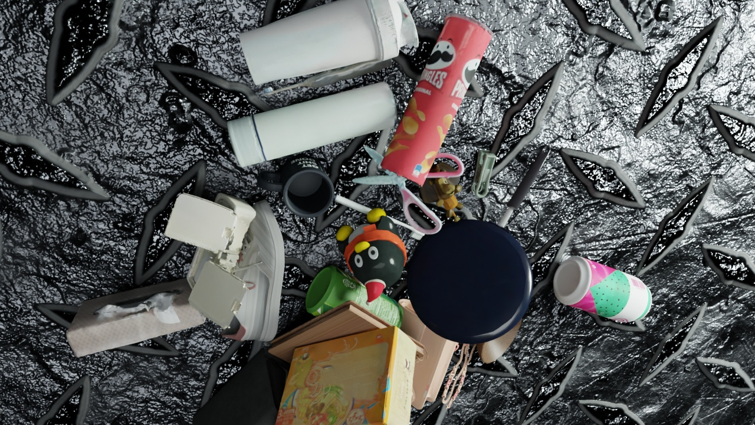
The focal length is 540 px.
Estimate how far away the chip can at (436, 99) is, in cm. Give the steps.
Edges: (474, 19), (403, 177)
Physical size parallel to the image plane ~ 24.3 cm
Size in pixels = sqrt((474 - 403)**2 + (177 - 19)**2) = 173 px
Distance from the camera = focal length * physical size / size in pixels = 540 * 24.3 / 173 = 75.8 cm
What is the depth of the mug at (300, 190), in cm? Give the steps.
Edges: (257, 184), (333, 184)
Physical size parallel to the image plane ~ 10.9 cm
Size in pixels = 333 - 257 = 76 px
Distance from the camera = focal length * physical size / size in pixels = 540 * 10.9 / 76 = 77.4 cm
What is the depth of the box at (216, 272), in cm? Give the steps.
Edges: (226, 194), (212, 321)
Physical size parallel to the image plane ~ 16.7 cm
Size in pixels = sqrt((226 - 212)**2 + (321 - 194)**2) = 128 px
Distance from the camera = focal length * physical size / size in pixels = 540 * 16.7 / 128 = 70.5 cm
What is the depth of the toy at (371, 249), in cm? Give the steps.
Edges: (343, 225), (381, 294)
Physical size parallel to the image plane ~ 12.0 cm
Size in pixels = sqrt((381 - 343)**2 + (294 - 225)**2) = 79 px
Distance from the camera = focal length * physical size / size in pixels = 540 * 12.0 / 79 = 82.0 cm
